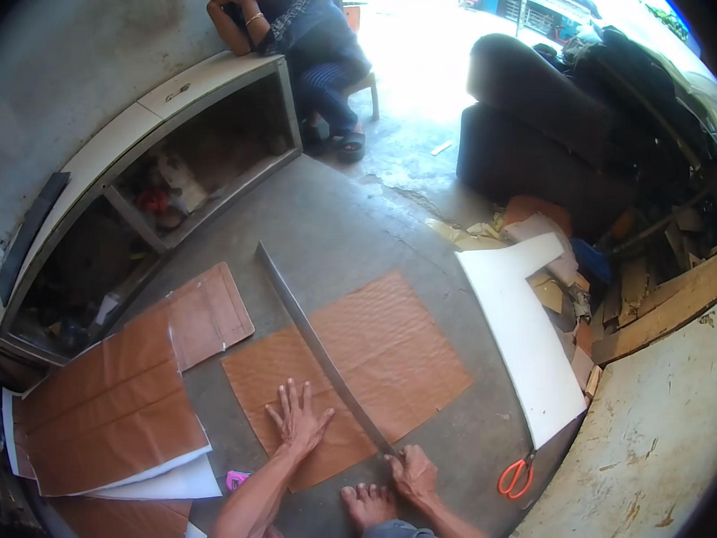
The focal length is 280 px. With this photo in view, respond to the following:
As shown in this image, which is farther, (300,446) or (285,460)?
(300,446)

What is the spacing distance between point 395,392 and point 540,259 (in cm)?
62.2

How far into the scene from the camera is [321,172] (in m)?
0.906

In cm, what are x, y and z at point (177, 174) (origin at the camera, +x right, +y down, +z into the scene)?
(-60.0, -32.3, 73.4)

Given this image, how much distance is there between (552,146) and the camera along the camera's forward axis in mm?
657

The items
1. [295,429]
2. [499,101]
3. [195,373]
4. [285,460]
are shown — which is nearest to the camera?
[285,460]

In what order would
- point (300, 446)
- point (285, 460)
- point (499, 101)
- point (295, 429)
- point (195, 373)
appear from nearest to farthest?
1. point (285, 460)
2. point (300, 446)
3. point (295, 429)
4. point (195, 373)
5. point (499, 101)

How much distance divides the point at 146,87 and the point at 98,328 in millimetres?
838

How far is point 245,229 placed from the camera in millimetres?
779

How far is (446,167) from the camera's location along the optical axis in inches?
45.01

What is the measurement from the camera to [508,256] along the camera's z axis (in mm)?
760

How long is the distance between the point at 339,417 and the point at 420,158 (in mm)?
1082

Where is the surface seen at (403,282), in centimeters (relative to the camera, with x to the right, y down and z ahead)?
(11.6, 3.6, 70.7)

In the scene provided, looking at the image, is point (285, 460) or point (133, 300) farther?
point (133, 300)

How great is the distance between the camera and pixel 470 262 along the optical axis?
73.3 centimetres

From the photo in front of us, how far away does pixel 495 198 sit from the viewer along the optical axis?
97.2 centimetres

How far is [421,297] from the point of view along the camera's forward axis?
2.260 feet

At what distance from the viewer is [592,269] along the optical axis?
0.752 m

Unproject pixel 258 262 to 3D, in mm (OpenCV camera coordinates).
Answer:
(-276, -19, 729)

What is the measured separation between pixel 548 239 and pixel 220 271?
3.486 ft

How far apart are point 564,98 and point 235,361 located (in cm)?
113.6

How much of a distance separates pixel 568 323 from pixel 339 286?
2.388 feet

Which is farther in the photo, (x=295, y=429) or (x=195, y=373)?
(x=195, y=373)
